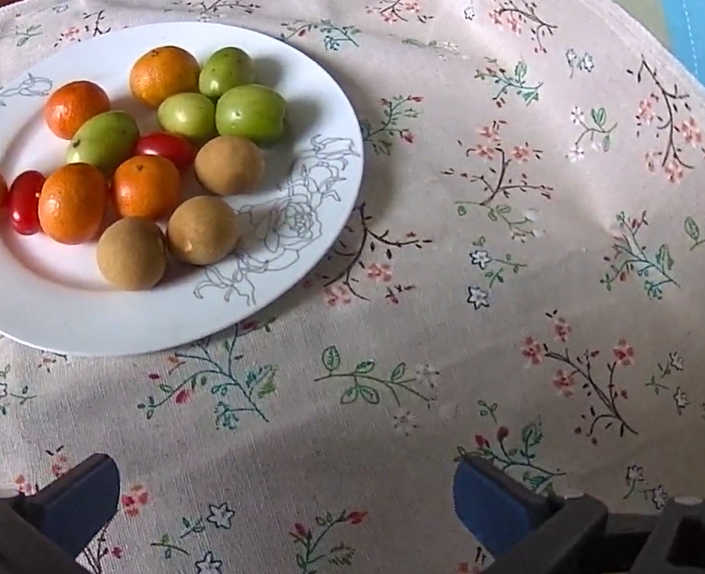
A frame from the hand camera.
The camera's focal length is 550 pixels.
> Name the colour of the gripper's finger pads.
Dark blue
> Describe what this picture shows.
A plate of small orange, green, red and brown fruits sits on a floral tablecloth, with two gripper fingers visible at the bottom of the view.
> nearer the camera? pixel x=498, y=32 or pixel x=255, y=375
pixel x=255, y=375
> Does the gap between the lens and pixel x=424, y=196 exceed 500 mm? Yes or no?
no
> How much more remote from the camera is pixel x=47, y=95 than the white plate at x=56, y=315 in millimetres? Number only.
63
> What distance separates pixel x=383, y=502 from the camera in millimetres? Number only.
179
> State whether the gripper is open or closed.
The gripper is open, with its two fingers spread apart.
